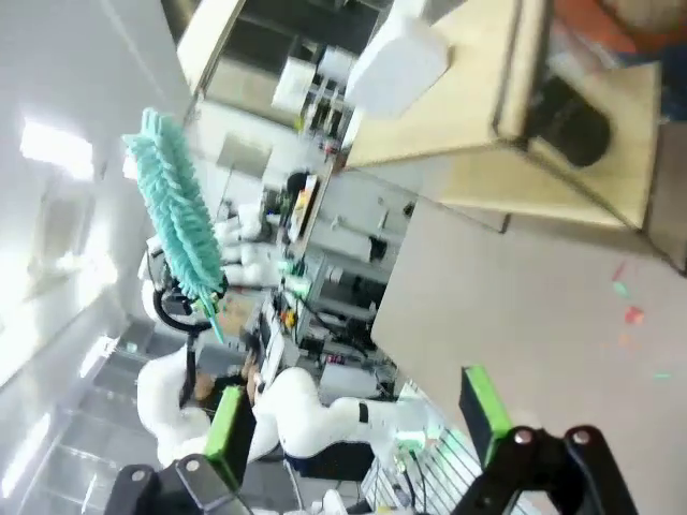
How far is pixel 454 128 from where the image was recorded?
30.6 centimetres

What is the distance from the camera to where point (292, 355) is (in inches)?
91.45

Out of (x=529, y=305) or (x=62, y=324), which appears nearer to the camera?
(x=529, y=305)

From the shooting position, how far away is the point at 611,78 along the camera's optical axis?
0.34m

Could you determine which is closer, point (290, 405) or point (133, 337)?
point (290, 405)

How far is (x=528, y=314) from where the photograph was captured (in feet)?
1.94

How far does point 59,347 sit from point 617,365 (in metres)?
3.81

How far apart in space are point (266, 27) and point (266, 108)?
49.73 inches

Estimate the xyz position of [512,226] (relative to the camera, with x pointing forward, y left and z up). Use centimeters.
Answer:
(68.8, -32.1, 7.4)

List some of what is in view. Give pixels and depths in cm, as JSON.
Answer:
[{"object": "shelf", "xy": [483, 118], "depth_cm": 27.0}]

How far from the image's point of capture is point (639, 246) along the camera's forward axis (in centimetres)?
42.0

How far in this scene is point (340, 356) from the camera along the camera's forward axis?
238.1 cm

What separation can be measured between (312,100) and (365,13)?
6.102 feet

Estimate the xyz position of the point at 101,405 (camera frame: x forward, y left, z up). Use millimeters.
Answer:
(3446, 2655, -1525)

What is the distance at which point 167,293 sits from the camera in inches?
26.33

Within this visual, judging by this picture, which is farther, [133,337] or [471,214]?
[133,337]

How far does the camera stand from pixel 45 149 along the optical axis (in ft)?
6.00

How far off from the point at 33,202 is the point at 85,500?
2.42m
